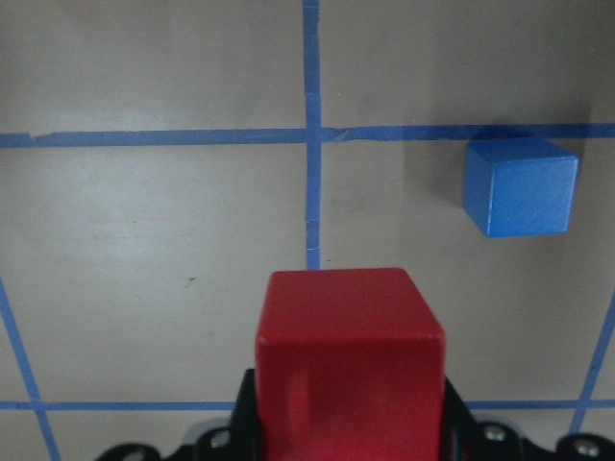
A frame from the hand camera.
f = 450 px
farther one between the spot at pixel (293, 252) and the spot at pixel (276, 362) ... The spot at pixel (293, 252)
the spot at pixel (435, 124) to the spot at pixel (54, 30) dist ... 24.4 cm
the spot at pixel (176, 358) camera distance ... 37.6 cm
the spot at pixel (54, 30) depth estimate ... 26.9 cm
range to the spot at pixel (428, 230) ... 32.4 cm
